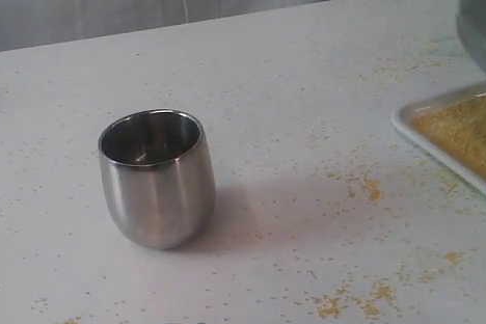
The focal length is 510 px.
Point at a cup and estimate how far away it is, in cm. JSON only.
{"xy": [158, 177], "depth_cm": 30.5}
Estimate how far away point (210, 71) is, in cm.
56.0
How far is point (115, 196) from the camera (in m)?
0.329
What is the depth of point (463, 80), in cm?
48.1
